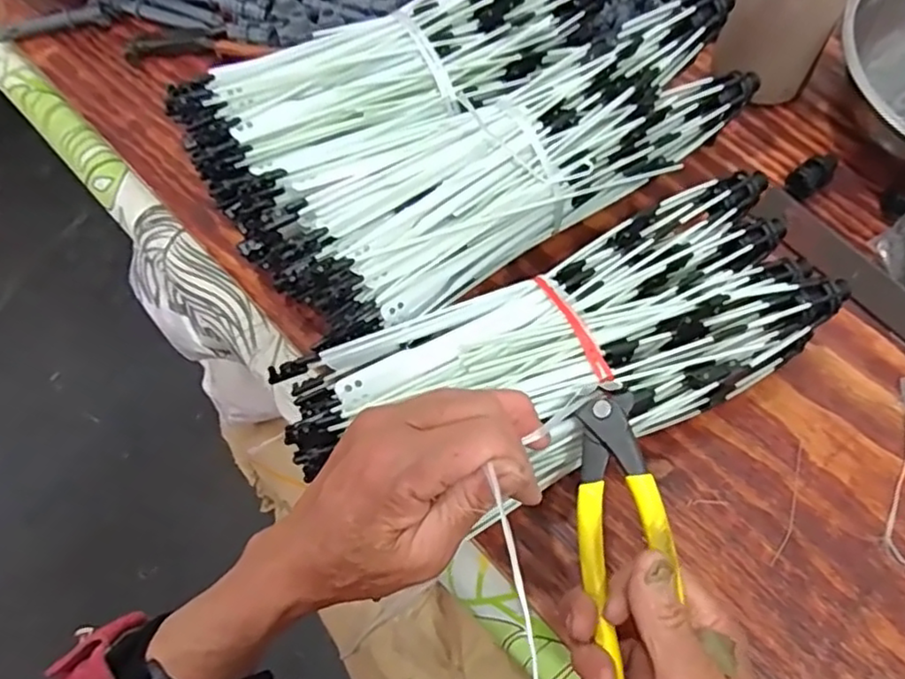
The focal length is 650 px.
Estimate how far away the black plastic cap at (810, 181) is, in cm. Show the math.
Edges: (786, 192), (837, 157)
Real size: about 4.7 cm
Size in the image = sqrt((837 - 786)^2 + (192 - 157)^2) = 62 px
Distance from the camera = focal length * real size / size in the image = 650 * 4.7 / 62 = 49.3 cm
